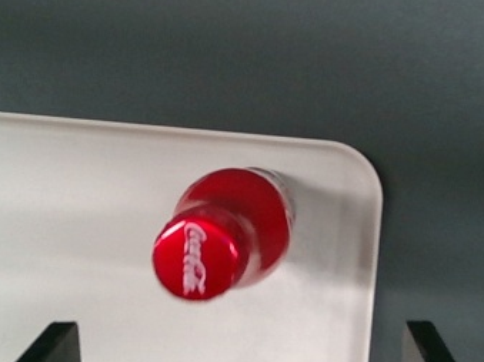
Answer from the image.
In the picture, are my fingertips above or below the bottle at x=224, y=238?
below
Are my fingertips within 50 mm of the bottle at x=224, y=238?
yes
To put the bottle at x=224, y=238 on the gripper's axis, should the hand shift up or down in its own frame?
up
